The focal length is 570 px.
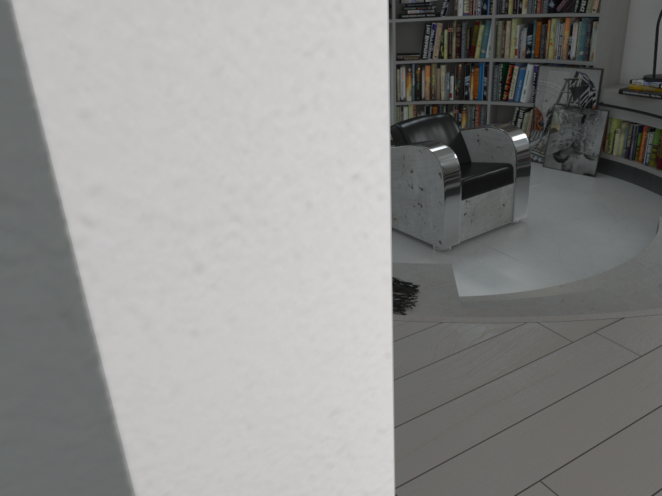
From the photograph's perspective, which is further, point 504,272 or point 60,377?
point 504,272

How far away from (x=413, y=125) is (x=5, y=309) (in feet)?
12.5

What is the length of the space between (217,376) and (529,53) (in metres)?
5.46

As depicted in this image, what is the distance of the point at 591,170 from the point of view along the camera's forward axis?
481 centimetres

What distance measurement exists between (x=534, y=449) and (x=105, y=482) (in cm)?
105

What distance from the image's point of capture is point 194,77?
0.24m

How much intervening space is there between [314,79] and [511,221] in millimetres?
3843

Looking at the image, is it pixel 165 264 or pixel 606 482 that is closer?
pixel 165 264

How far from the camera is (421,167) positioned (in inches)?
139

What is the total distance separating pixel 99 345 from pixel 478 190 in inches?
140

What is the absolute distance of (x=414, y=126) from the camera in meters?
3.91

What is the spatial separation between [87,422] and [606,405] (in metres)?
1.25

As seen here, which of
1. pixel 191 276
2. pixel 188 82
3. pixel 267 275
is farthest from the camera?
pixel 267 275

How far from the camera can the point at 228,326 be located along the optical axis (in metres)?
0.28

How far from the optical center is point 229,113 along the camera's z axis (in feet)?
0.82

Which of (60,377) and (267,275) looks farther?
(267,275)

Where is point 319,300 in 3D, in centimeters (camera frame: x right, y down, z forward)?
(-1, 4, 31)

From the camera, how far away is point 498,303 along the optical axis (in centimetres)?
233

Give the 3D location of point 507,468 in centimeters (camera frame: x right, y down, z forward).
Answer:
(34, 46, 110)

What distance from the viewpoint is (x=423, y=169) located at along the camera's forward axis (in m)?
3.52

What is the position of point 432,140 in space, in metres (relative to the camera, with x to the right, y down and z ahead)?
(0.70, -0.62, 3.95)

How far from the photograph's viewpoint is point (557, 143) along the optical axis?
16.4 feet

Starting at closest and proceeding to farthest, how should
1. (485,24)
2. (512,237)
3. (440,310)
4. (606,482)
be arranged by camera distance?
(606,482) → (440,310) → (512,237) → (485,24)
